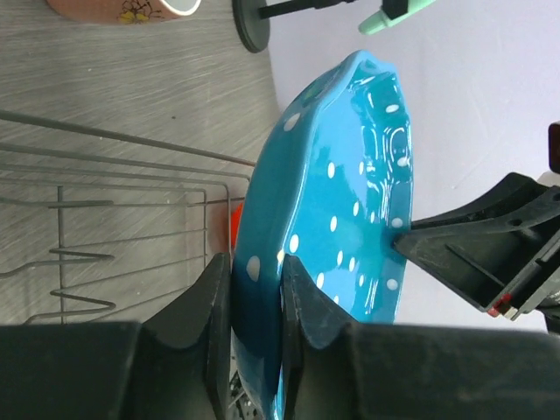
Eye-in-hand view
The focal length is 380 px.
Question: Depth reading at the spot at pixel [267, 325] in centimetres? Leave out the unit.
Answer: 11.3

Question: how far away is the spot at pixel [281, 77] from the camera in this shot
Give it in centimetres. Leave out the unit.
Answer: 71.7

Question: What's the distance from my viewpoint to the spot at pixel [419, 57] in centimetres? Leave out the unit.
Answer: 64.2

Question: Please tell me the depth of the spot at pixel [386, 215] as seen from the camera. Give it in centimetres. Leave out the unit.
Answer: 26.6

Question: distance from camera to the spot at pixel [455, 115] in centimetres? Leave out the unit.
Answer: 66.3

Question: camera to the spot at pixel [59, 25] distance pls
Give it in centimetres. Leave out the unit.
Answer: 28.5

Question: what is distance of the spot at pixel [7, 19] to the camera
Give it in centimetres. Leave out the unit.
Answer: 24.9

